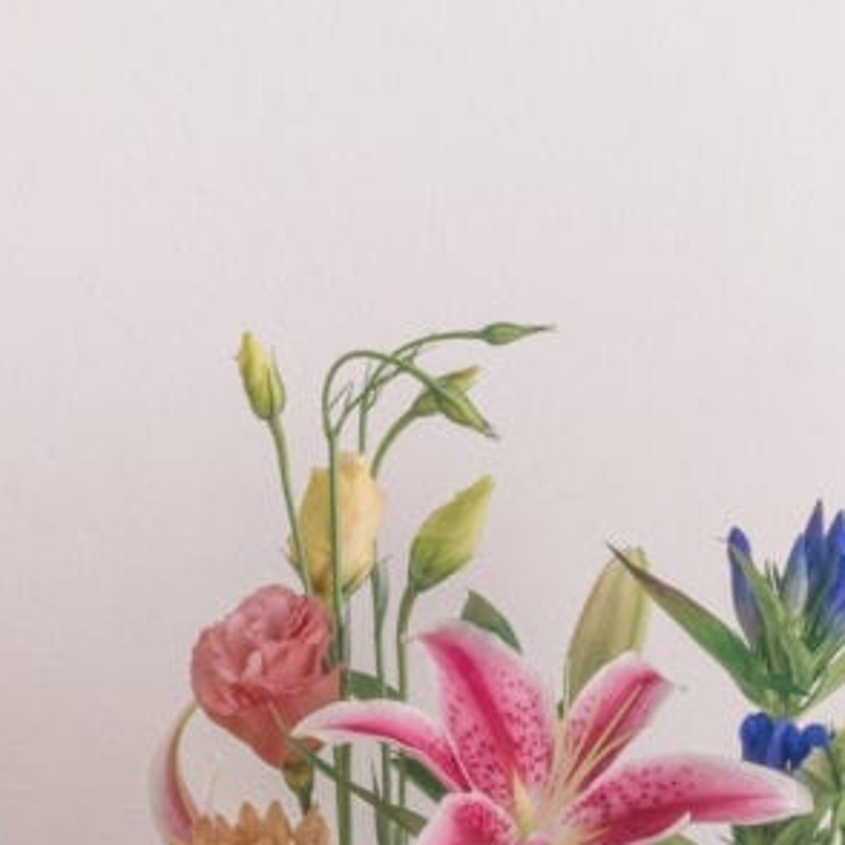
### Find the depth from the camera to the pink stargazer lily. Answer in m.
1.26 m

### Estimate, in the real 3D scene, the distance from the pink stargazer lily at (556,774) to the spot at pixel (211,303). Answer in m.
0.25 m

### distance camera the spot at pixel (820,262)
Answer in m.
1.41 m

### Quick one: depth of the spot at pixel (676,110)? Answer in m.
1.40 m

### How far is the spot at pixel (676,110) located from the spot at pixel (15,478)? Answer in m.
0.27 m

